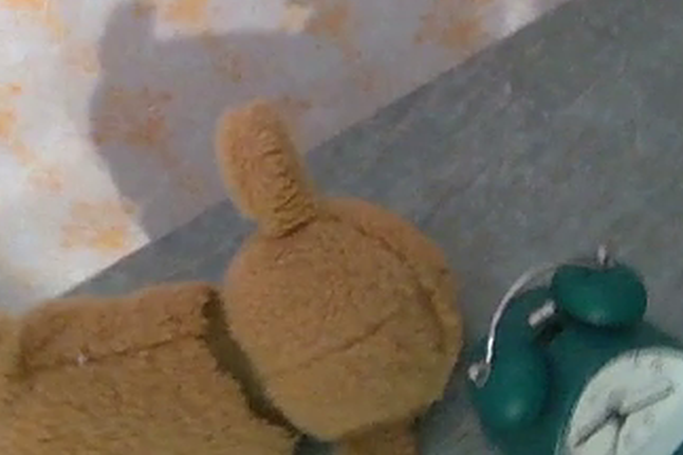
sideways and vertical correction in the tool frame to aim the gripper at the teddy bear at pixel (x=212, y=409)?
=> left by 3.2 centimeters; down by 21.4 centimeters
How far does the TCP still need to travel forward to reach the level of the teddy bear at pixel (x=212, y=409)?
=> 20.7 centimeters
